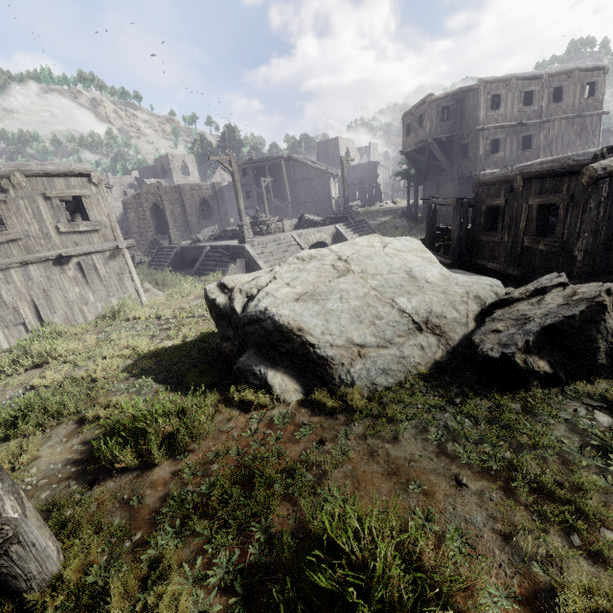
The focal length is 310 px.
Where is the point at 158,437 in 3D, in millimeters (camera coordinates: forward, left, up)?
(4684, 2261, -1998)

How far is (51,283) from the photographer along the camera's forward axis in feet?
36.1

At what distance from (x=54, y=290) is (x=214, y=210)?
35.0 metres

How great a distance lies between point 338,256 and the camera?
7.43 metres

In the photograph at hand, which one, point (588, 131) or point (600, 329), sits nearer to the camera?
point (600, 329)

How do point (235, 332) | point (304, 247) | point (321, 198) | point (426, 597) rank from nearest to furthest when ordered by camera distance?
point (426, 597) < point (235, 332) < point (304, 247) < point (321, 198)

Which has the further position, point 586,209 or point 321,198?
point 321,198

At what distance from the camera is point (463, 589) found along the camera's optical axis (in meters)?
2.45

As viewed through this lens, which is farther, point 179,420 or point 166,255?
point 166,255

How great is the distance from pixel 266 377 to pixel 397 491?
9.30 feet

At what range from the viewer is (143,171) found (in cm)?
7106

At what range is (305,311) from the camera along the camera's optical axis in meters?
5.71

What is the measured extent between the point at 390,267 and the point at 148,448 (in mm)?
5807

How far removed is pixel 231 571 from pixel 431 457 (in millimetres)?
2595

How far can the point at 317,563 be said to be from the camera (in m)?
2.79

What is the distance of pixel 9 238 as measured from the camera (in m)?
10.1

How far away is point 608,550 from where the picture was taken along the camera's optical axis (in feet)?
8.89

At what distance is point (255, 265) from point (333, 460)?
1372 centimetres

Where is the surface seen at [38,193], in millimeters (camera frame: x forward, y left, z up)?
(10547, 9212, 3873)

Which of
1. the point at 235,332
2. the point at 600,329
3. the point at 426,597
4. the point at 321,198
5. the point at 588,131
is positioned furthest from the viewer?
the point at 321,198

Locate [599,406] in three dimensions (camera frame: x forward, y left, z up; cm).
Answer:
(436, -417, -142)

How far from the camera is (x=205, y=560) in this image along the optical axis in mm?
3055

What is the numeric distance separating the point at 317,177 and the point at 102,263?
32.6 metres
